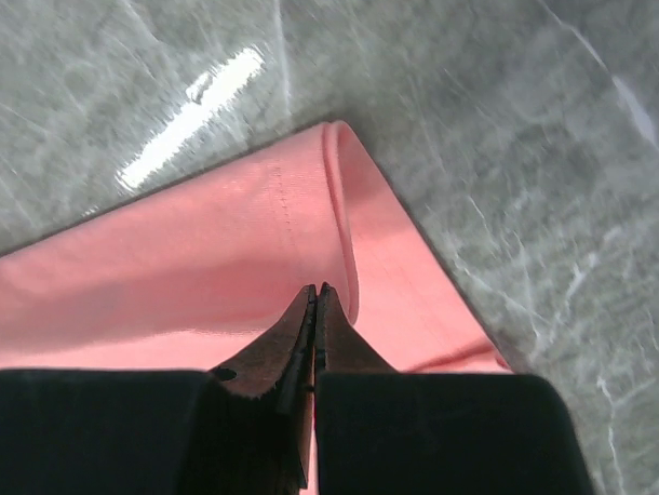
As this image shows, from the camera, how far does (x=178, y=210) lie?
0.199 meters

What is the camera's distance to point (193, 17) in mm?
156

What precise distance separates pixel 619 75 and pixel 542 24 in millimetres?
35

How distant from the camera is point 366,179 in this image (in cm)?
18.3

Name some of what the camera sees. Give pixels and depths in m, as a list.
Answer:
- shirt (194,245): 0.207 m

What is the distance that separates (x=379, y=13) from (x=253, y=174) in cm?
8.0

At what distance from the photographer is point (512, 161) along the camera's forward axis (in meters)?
0.172

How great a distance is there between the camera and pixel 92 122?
185mm

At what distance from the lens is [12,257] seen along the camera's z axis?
0.231m

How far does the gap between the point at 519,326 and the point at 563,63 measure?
0.130m

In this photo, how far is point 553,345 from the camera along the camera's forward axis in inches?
8.87

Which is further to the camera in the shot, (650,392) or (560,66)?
(650,392)

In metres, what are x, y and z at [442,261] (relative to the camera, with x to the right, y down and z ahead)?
(0.054, 0.006, 0.203)

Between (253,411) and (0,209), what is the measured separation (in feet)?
0.784

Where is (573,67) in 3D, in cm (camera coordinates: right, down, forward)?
(8.8, -6.5, 15.0)

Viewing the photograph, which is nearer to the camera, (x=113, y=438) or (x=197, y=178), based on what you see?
(x=113, y=438)

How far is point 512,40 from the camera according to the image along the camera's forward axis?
148 mm
